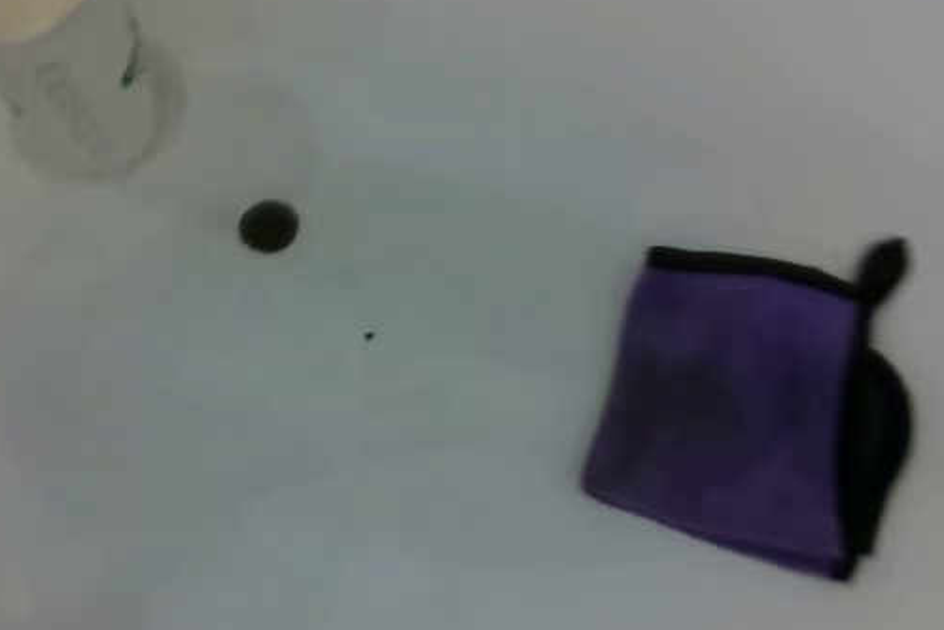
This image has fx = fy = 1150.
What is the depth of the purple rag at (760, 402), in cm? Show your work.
True span ~ 12.4 cm
Opposite edges: (722, 543), (798, 266)
Span in pixels = sqrt((798 - 722)**2 + (543 - 266)**2) = 287 px
Distance from the camera = focal length * true span / span in pixels = 1150 * 12.4 / 287 = 49.7 cm
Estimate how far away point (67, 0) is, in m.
0.456
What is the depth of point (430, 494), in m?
0.484
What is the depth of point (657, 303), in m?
0.495
